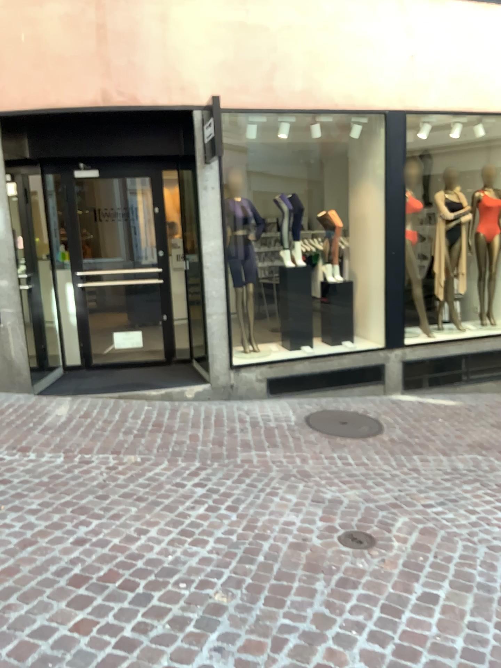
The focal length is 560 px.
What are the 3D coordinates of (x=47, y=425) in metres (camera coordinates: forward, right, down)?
(4.58, -1.67, 0.76)

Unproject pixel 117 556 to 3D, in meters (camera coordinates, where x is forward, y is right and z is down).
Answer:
(2.66, -0.63, 1.06)

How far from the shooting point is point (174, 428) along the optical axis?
4.79 meters

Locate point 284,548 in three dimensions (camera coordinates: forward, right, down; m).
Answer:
(2.81, 0.16, 1.08)

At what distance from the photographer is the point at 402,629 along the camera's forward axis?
2.20m

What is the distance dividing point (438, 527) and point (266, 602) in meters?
1.25

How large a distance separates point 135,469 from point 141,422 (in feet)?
3.59

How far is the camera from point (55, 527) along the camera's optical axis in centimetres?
291

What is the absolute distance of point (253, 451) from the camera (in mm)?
4297

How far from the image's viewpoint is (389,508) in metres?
3.34

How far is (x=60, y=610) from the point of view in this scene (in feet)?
7.32

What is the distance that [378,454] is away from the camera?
439 centimetres

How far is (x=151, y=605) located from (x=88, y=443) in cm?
213

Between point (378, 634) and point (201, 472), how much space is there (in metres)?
1.86

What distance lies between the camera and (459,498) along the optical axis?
11.6ft

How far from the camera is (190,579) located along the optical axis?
8.14 feet
